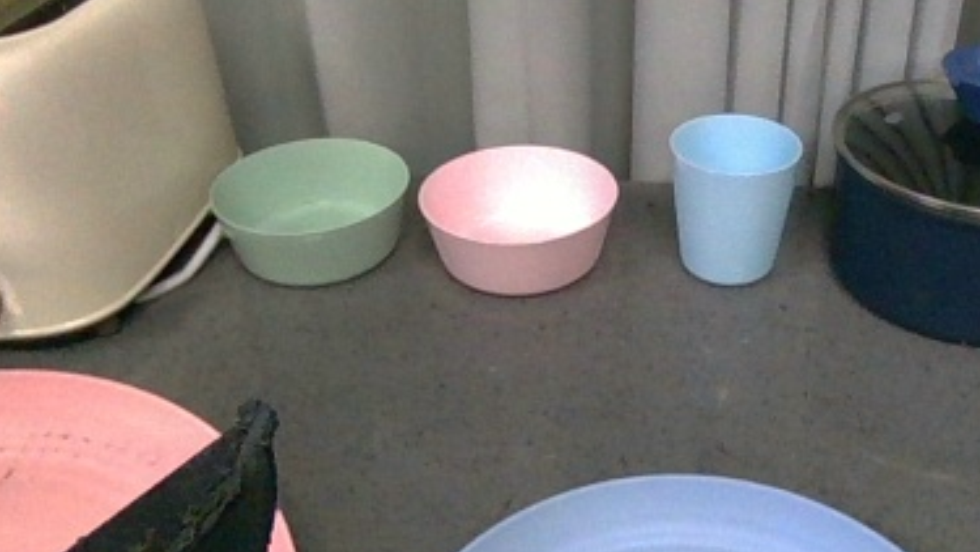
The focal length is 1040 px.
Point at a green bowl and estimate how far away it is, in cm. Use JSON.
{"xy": [307, 207], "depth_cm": 66.4}
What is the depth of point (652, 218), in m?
0.673
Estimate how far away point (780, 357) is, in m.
0.556
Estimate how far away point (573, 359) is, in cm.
55.2
